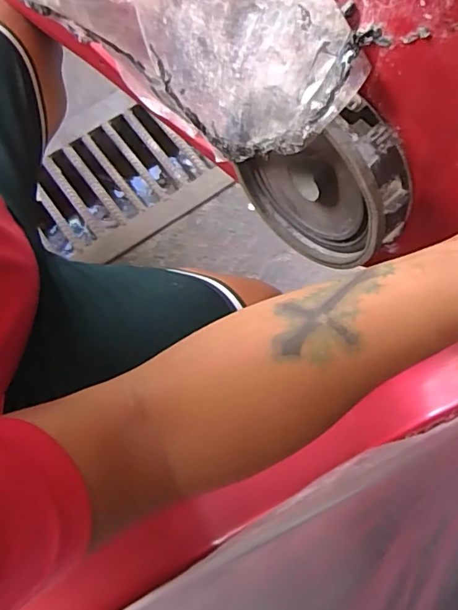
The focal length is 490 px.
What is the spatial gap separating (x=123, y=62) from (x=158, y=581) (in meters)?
0.547

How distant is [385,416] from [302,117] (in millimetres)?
313

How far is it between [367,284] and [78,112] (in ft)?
2.925

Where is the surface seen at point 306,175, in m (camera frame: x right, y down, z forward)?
(0.065, -0.109, 0.408)

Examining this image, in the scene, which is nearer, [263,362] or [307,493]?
[263,362]

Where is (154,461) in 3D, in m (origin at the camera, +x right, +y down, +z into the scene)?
(-0.044, 0.091, 0.284)

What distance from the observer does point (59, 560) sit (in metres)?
0.239

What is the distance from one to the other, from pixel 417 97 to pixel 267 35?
10.8 centimetres

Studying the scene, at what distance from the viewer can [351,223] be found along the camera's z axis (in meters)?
0.396

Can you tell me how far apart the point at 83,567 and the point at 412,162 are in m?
0.448

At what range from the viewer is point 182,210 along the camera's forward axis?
919mm

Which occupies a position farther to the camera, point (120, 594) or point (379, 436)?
point (379, 436)

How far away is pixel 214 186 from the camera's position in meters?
0.928

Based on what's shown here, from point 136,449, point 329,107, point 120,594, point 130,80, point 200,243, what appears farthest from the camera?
point 200,243

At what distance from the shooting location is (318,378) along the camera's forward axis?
28.6 centimetres

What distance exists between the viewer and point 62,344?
454 mm

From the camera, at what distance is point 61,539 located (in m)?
0.234

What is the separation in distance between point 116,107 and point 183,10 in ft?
2.285

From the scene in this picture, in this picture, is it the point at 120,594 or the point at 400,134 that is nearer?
the point at 400,134

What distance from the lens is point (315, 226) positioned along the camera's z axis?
44.0cm

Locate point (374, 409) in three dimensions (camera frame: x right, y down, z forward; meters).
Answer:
(0.152, 0.108, 0.504)

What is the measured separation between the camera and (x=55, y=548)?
23.5cm

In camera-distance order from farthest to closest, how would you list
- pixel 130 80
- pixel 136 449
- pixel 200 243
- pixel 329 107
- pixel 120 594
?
pixel 200 243, pixel 130 80, pixel 120 594, pixel 329 107, pixel 136 449
